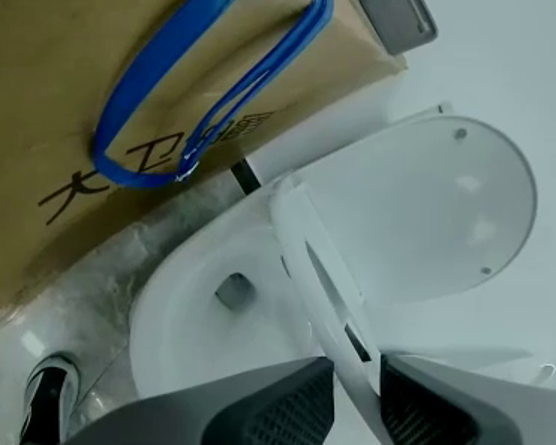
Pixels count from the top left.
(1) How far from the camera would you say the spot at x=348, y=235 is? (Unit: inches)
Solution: 17.4 inches
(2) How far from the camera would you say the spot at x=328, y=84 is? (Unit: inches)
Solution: 14.4 inches
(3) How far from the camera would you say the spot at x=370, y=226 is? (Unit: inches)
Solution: 16.0 inches
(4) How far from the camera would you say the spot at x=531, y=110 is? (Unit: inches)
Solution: 11.1 inches
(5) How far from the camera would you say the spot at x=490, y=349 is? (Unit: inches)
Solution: 23.7 inches
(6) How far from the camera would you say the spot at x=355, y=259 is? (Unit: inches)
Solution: 18.1 inches
